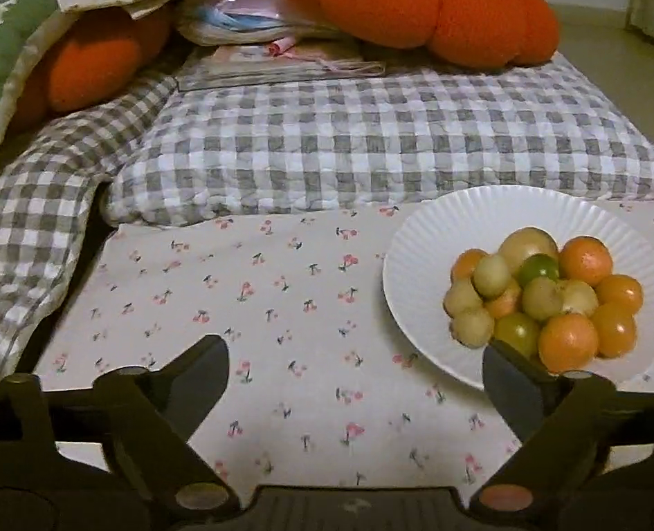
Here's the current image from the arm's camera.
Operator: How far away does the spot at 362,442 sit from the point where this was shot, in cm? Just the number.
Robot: 30.8
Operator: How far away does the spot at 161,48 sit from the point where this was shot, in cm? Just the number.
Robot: 65.5
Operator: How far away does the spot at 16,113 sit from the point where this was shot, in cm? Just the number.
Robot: 51.2
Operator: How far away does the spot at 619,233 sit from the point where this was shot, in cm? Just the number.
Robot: 36.7
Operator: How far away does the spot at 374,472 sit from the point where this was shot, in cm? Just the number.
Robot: 29.1
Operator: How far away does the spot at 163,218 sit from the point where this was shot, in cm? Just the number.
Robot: 47.5
